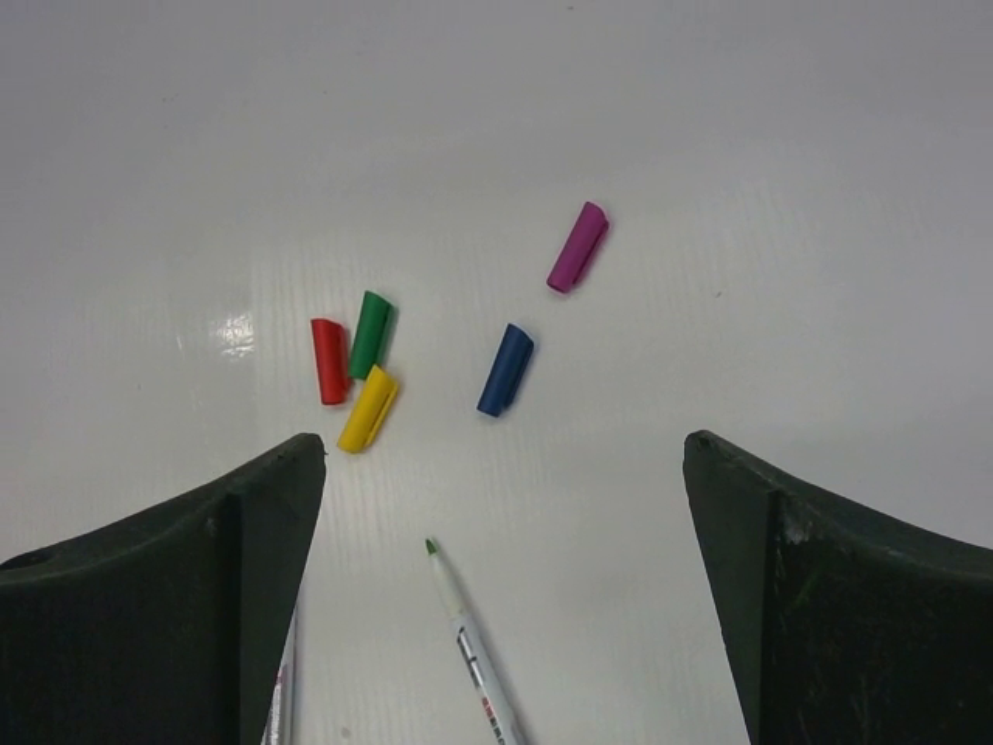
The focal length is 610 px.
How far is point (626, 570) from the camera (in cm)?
26.0
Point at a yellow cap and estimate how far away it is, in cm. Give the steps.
Position in the image: (380, 388)
Opposite edges: (351, 452), (387, 373)
Apparent size = sqrt((387 - 351)**2 + (452 - 373)**2) = 87 px
True size ~ 4.0 cm
Distance from the camera = focal length * true size / apparent size = 610 * 4.0 / 87 = 28.0 cm
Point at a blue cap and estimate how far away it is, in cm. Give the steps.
Position in the image: (515, 349)
Opposite edges: (490, 415), (522, 331)
Apparent size = sqrt((522 - 490)**2 + (415 - 331)**2) = 90 px
True size ~ 4.0 cm
Distance from the camera = focal length * true size / apparent size = 610 * 4.0 / 90 = 27.1 cm
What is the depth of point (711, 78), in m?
0.285
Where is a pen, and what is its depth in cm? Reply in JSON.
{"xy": [498, 710], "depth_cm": 25.3}
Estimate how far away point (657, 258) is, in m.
0.277
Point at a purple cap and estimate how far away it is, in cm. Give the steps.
Position in the image: (591, 225)
Opposite edges: (558, 291), (600, 208)
Apparent size = sqrt((600 - 558)**2 + (291 - 208)**2) = 93 px
True size ~ 4.2 cm
Distance from the camera = focal length * true size / apparent size = 610 * 4.2 / 93 = 27.5 cm
